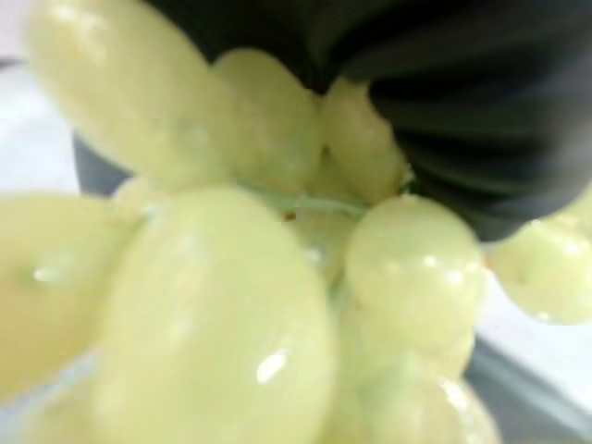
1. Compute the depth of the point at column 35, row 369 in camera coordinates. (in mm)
50 mm
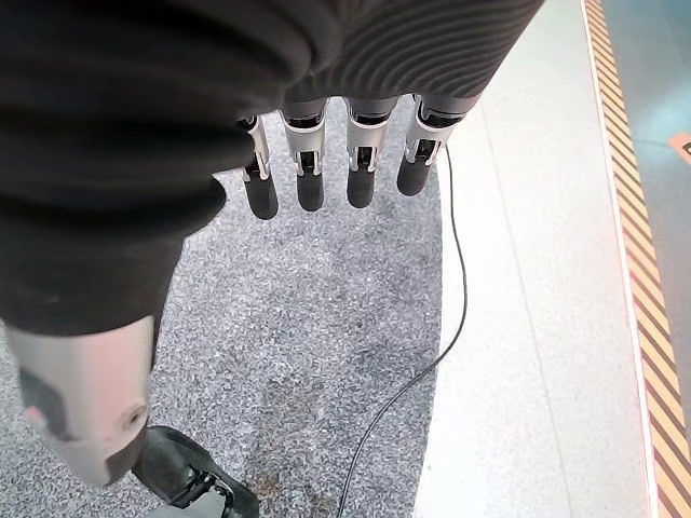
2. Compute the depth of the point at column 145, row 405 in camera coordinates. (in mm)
83 mm
